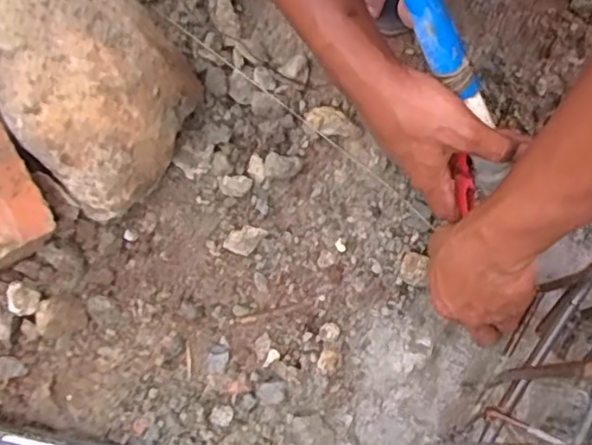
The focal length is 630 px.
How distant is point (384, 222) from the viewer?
582 millimetres

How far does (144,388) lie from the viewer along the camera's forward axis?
56.9 centimetres

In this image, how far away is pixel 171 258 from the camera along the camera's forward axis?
22.50 inches

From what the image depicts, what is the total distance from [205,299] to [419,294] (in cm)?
20.0

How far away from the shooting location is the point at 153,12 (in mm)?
561

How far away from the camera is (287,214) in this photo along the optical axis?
0.577 metres

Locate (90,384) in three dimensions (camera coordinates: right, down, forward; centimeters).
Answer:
(-17.5, 13.9, 56.9)

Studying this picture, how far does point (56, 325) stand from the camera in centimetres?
53.4

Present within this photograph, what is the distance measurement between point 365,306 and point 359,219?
81 mm

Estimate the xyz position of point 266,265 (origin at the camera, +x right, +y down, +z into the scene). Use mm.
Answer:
(-24, 38, 577)

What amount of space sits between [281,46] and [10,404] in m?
0.388

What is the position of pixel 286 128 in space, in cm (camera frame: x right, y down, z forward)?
(-0.6, -8.7, 58.2)

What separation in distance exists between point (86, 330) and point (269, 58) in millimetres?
287

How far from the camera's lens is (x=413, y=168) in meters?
0.461

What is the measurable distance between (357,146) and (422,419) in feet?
0.856

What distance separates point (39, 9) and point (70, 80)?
0.198 feet

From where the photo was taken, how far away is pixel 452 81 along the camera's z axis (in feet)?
1.397

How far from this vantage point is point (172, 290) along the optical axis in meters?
0.573
